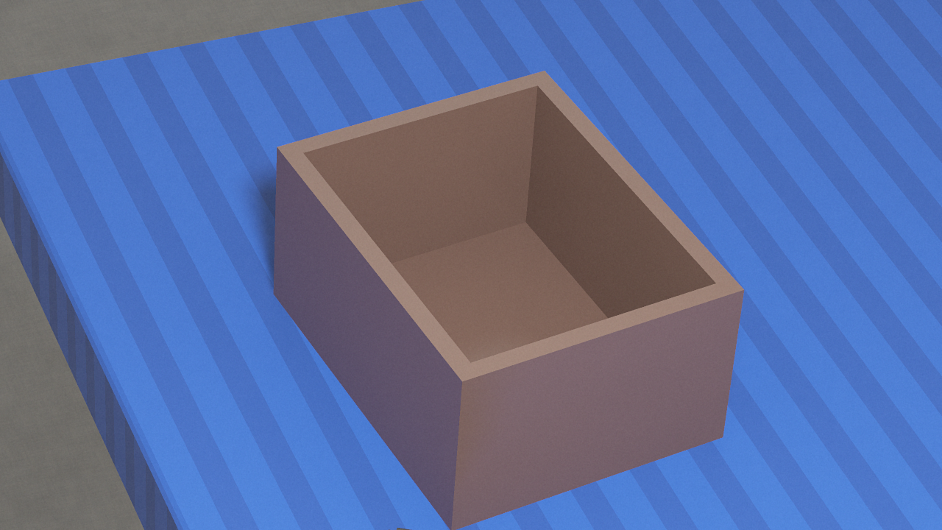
point 659,190 depth from viewpoint (cm): 91.4
closest to lens, point 560,228 or point 71,389: point 560,228
camera range to point 147,428 (cm): 82.8
distance camera to the tray located at 499,277 (cm): 87.6
estimated depth of point 352,523 (cm): 80.6
point 631,371 camera depth (cm): 80.3
